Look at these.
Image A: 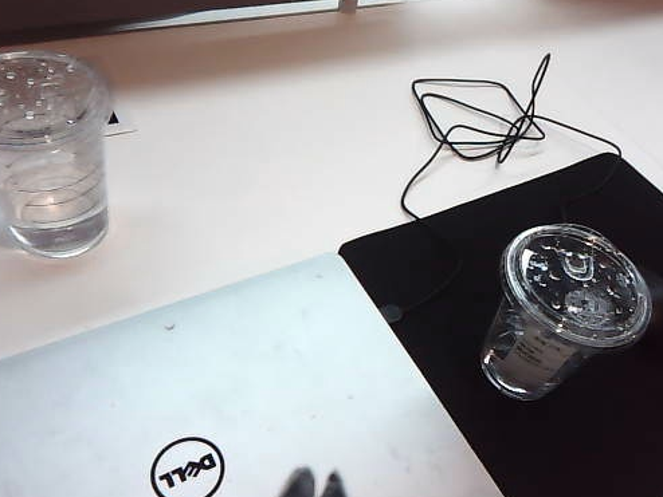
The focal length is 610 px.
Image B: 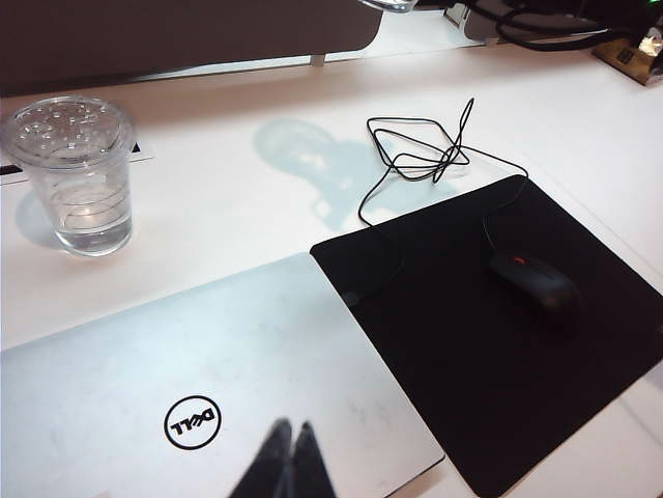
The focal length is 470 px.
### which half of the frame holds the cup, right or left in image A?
right

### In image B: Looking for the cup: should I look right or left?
left

